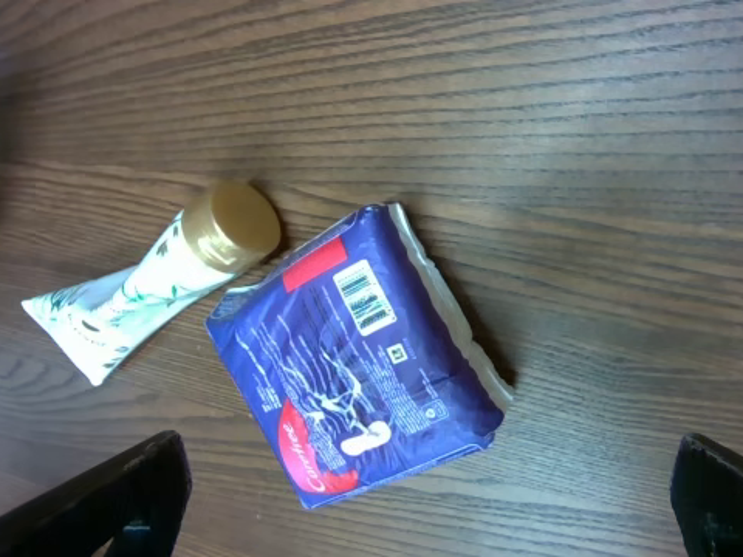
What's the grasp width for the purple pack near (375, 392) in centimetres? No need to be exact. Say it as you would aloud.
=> twelve centimetres
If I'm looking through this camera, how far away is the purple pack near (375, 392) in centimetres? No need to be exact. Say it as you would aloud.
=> twenty-four centimetres
